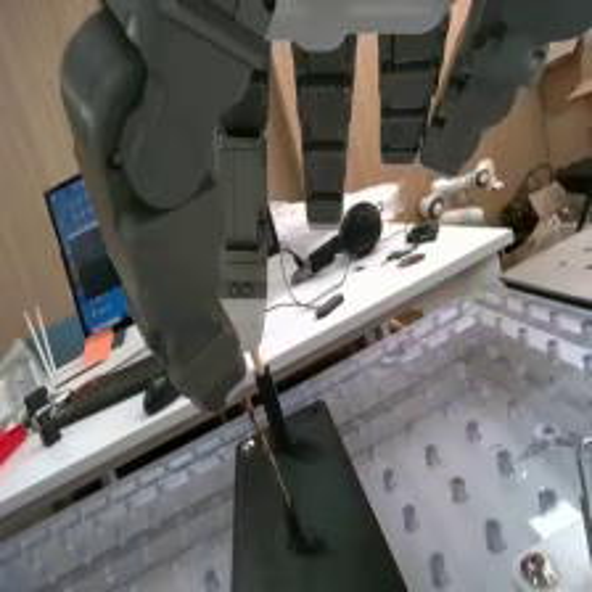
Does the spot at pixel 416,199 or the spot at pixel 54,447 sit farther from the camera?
Of the spot at pixel 416,199 and the spot at pixel 54,447, the more remote from the camera is the spot at pixel 416,199.
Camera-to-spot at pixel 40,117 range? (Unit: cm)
The spot at pixel 40,117 lies at roughly 248.6 cm from the camera.
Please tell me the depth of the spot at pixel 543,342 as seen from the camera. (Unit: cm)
The distance between the camera and the spot at pixel 543,342 comes out to 23.0 cm.
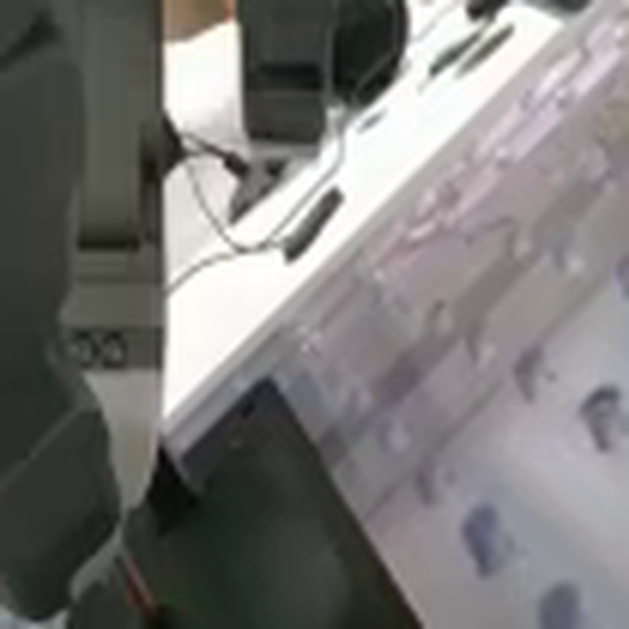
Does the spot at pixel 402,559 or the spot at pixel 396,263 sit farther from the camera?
Of the spot at pixel 402,559 and the spot at pixel 396,263, the more remote from the camera is the spot at pixel 396,263.
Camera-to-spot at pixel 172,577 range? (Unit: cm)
The spot at pixel 172,577 lies at roughly 18.0 cm from the camera.
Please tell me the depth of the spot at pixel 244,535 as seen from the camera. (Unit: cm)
The distance between the camera and the spot at pixel 244,535 comes out to 17.2 cm.
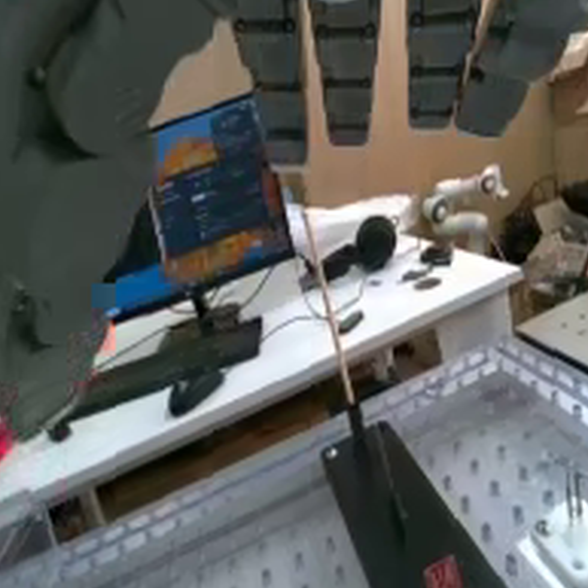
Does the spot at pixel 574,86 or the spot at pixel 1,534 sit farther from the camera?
Of the spot at pixel 574,86 and the spot at pixel 1,534, the more remote from the camera is the spot at pixel 574,86.
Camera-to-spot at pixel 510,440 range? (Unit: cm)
The spot at pixel 510,440 lies at roughly 33.3 cm from the camera.
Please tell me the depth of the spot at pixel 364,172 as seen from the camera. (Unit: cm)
The distance between the camera and the spot at pixel 364,172 comes out to 268.2 cm.
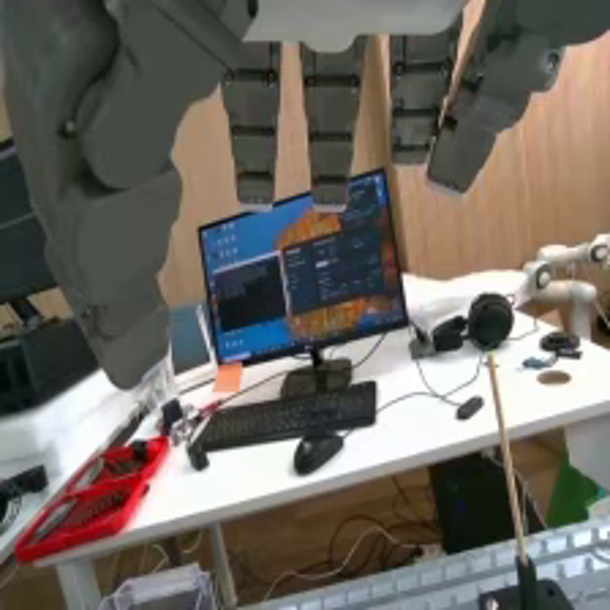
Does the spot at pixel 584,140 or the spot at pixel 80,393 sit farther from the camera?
Of the spot at pixel 584,140 and the spot at pixel 80,393, the more remote from the camera is the spot at pixel 584,140.
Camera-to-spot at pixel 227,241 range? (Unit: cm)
The spot at pixel 227,241 lies at roughly 105.6 cm from the camera.
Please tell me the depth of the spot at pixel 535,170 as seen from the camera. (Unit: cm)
The distance between the camera and the spot at pixel 535,170 comes out to 249.2 cm.
